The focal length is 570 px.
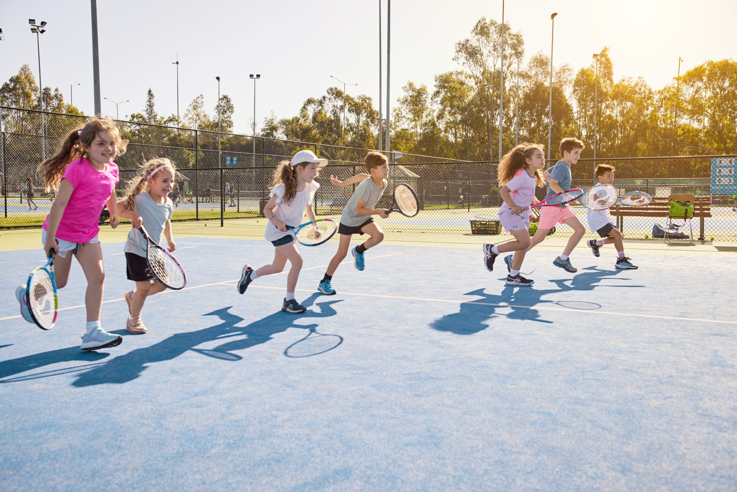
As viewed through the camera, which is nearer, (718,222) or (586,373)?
(586,373)

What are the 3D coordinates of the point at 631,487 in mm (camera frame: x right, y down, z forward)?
(949, 870, 2039)

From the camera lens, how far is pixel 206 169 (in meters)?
18.0

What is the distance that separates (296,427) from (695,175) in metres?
54.1

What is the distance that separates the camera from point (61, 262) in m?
3.87

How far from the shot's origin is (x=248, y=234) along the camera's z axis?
575 inches

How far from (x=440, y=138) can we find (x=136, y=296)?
177 ft

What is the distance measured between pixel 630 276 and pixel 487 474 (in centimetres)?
613

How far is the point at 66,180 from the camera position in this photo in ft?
11.8

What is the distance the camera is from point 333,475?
214 cm

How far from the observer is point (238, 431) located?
254 centimetres

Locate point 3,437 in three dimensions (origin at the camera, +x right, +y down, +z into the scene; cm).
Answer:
(-160, 84, 248)

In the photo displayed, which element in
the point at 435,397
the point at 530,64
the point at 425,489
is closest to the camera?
the point at 425,489

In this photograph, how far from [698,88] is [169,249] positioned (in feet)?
186

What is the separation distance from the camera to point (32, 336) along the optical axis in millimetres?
4277

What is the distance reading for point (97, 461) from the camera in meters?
2.26

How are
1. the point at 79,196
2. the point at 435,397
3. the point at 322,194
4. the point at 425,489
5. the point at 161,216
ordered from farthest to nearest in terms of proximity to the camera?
1. the point at 322,194
2. the point at 161,216
3. the point at 79,196
4. the point at 435,397
5. the point at 425,489

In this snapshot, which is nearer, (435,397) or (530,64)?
(435,397)

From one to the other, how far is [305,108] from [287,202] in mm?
61988

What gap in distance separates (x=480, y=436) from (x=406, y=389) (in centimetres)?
67

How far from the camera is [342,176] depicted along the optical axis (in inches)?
926

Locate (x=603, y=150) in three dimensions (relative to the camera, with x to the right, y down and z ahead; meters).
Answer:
(24.31, -9.83, 58.41)
